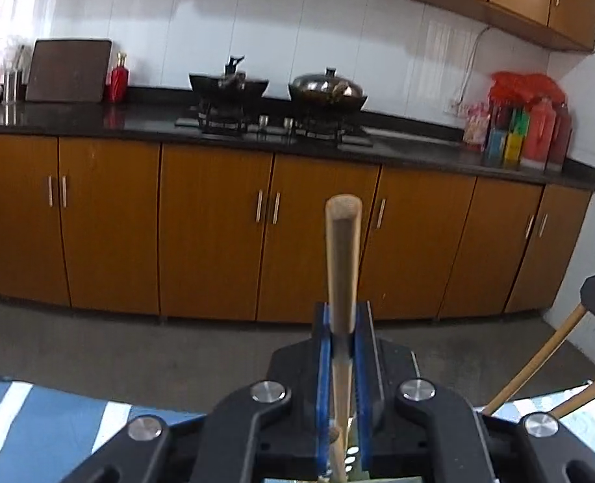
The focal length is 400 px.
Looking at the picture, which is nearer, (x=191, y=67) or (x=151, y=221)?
(x=151, y=221)

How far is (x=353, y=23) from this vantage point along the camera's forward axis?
65.71 inches

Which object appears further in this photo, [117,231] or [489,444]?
[117,231]

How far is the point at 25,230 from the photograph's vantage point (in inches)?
49.64

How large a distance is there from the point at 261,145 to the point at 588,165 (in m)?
1.61

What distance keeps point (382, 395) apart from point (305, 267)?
1.43 meters

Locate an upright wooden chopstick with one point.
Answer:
[343,261]

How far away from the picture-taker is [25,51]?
1.43 meters

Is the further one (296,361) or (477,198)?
(477,198)

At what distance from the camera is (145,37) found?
1.56 meters

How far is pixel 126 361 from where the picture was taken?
130.4 cm

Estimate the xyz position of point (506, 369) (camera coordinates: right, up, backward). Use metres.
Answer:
(0.881, -0.565, -1.484)

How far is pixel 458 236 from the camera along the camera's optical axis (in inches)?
60.83

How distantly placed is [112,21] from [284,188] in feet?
3.87

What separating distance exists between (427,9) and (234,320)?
5.641 feet

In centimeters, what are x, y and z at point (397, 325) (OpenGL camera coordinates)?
(45.0, -38.7, -175.2)

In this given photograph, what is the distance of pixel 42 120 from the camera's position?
1.21 m

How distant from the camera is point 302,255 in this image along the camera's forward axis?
1.48 metres
